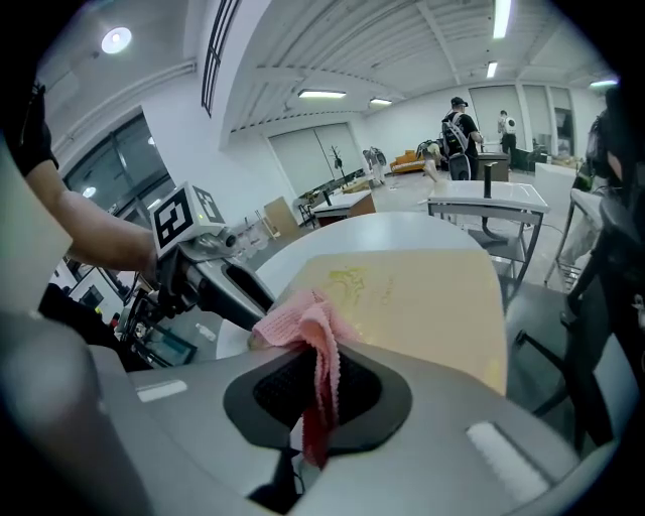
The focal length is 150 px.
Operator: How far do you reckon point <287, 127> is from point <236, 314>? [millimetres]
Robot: 5222 mm
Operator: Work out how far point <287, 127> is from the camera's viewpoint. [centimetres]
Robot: 346.8 cm.
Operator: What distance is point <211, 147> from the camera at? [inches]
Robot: That's 98.1 in.
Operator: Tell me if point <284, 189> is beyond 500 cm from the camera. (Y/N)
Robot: N.
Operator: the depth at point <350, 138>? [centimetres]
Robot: Around 495.0 cm.
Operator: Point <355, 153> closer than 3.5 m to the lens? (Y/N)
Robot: N.
